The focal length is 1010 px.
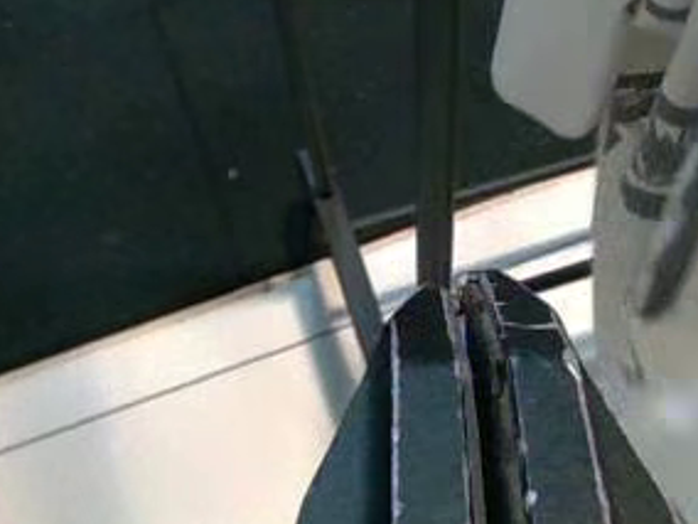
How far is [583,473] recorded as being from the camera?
0.248 feet

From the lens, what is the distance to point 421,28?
0.358 meters

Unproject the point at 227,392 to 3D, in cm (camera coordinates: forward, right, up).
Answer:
(95.5, -11.3, -12.1)

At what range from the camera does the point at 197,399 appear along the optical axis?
956 mm

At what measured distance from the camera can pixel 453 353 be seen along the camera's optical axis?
3.41 inches

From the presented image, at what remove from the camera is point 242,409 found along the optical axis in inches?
37.11

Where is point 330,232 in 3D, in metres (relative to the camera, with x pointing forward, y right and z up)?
(0.859, -0.015, 0.026)

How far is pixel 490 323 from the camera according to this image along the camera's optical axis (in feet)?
0.299

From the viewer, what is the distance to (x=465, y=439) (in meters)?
0.079

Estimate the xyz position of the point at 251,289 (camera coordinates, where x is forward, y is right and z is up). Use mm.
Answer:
(1013, -96, -26)

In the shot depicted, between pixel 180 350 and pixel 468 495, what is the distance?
93.1 cm

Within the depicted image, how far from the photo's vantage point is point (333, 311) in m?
0.988

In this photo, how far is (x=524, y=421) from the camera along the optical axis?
7.9cm
